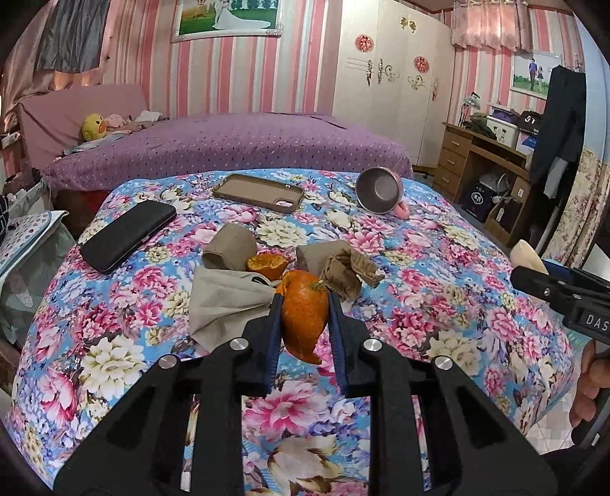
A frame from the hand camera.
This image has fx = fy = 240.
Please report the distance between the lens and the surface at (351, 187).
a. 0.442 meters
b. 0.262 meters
a
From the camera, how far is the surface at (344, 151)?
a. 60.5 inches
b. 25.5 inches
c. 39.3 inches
c
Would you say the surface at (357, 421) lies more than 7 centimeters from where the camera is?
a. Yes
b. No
a
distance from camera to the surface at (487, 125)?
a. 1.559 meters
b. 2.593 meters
a
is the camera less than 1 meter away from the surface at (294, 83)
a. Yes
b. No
b
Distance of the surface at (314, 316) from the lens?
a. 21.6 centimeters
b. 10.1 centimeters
b
